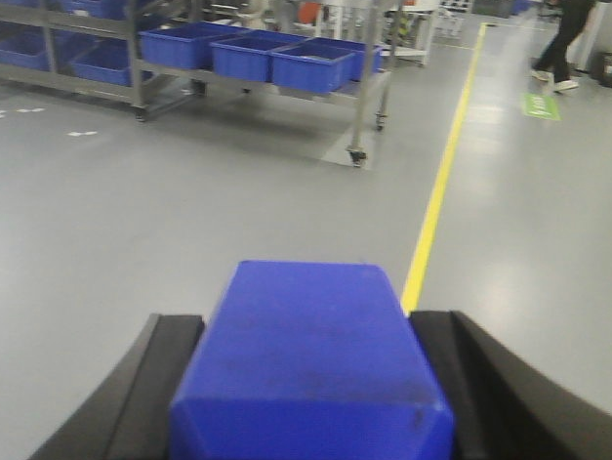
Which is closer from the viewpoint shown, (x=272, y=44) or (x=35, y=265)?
(x=35, y=265)

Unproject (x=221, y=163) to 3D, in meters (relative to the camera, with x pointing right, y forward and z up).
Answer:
(-0.452, 2.554, 0.355)

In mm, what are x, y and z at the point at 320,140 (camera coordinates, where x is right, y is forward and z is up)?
(89, 2906, 546)

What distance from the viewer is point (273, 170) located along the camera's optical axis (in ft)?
8.252

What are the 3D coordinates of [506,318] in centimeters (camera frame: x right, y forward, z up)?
(65.9, 161.0, -29.2)

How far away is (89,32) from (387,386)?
3.335m

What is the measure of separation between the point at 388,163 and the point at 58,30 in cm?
225.5

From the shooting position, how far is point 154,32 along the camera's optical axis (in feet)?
8.928

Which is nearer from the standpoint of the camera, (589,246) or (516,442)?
(516,442)

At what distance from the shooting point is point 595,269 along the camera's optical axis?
1881 mm

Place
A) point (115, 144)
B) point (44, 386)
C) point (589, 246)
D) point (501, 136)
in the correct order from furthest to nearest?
point (501, 136), point (115, 144), point (589, 246), point (44, 386)

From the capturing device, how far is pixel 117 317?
5.068ft

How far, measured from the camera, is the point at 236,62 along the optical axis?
100.37 inches

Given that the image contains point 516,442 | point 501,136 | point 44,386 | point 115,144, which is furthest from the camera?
point 501,136

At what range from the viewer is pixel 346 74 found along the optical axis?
2.608 m

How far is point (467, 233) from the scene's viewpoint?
206.4 cm

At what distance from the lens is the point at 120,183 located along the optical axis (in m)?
2.307

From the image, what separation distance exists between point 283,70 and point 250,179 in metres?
0.592

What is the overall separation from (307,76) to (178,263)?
120.3cm

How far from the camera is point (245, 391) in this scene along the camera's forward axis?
0.257ft

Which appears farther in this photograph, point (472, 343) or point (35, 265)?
point (35, 265)

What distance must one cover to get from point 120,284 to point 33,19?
7.429 feet

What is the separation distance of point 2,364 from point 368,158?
6.383 ft
